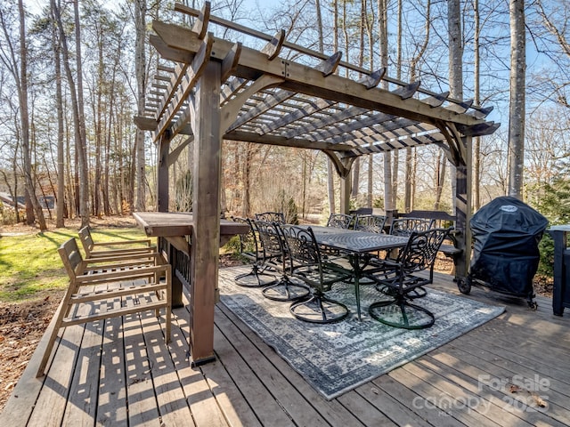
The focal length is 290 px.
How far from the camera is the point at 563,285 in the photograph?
2934 millimetres

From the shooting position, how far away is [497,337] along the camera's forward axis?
100 inches

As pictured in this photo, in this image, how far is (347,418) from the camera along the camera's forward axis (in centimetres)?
159

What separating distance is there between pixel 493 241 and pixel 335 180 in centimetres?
1091

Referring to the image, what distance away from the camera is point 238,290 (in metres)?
3.78

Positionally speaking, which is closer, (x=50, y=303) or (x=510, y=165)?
(x=50, y=303)

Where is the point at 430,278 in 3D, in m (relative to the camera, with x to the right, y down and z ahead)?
(1.40, 0.63, 2.80)

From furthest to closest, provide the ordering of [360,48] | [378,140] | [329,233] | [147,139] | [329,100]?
1. [147,139]
2. [360,48]
3. [378,140]
4. [329,233]
5. [329,100]

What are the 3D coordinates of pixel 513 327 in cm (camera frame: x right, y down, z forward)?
(216, 108, 274)

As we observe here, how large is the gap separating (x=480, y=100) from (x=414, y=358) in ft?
25.6

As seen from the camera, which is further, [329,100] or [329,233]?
[329,233]

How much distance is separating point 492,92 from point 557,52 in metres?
2.39

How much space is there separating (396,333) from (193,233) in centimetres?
196

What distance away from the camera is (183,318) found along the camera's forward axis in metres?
2.90

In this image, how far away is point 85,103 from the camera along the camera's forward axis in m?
12.0

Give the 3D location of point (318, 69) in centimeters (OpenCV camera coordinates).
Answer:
(30, -128, 258)

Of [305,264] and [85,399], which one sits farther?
[305,264]

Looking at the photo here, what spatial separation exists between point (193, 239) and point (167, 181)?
273 cm

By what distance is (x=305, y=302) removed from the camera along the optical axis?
3.22 meters

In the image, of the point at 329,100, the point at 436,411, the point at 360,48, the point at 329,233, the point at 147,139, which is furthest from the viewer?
the point at 147,139

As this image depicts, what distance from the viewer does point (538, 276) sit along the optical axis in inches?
179

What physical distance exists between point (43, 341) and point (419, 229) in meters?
4.54

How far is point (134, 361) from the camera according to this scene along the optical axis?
212cm
